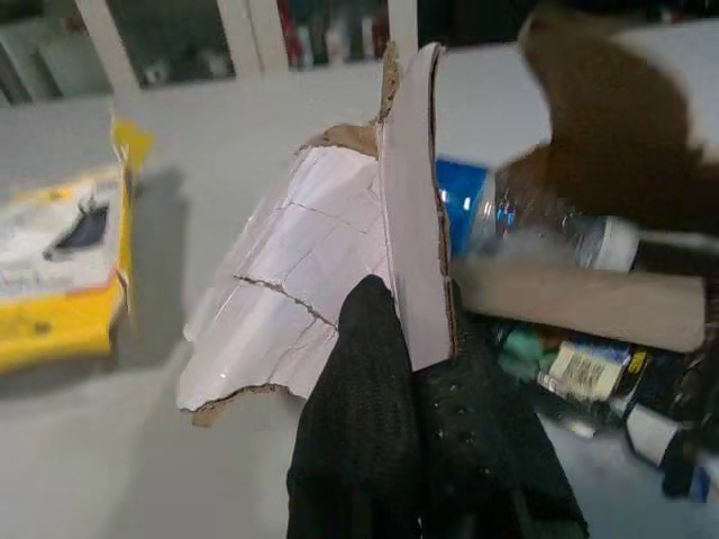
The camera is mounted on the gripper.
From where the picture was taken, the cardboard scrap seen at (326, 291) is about 5in away.
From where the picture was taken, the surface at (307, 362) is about 5in away.
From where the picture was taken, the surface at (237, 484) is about 6in away.
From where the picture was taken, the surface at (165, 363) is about 8in away.
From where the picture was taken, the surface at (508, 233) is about 7in away.
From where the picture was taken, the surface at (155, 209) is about 12in away.
